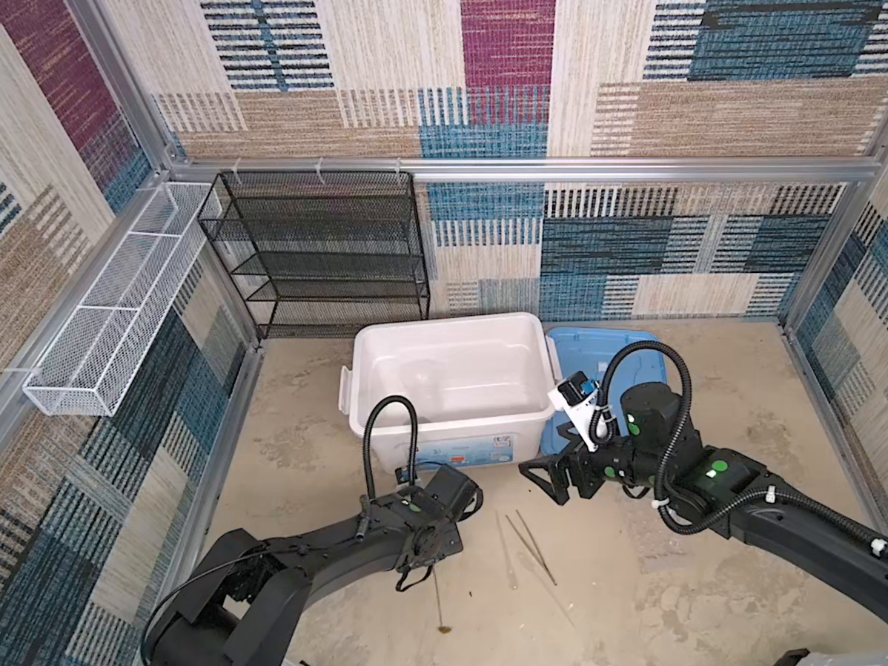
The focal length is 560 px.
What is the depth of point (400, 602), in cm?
85.9
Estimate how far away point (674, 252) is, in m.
1.161
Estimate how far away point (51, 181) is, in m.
0.719
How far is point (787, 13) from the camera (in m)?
0.815
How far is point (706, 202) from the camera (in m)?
1.068
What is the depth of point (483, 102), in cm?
90.2
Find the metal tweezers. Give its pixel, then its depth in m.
(539, 558), 0.901 m
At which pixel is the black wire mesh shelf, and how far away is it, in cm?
(300, 247), 110.9 cm
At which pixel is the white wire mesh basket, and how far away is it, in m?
(92, 370), 0.711 m
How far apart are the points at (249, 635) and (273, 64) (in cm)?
80.1
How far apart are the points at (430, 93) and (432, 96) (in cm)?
0.5
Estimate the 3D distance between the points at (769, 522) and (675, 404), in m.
0.142
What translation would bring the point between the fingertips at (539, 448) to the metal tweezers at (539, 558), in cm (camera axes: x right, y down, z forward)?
0.9, 19.1, 12.3
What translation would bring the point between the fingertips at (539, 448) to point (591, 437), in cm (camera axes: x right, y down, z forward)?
5.6, -2.4, -9.8
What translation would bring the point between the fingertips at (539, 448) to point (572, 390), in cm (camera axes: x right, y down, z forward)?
3.3, -8.2, -10.6
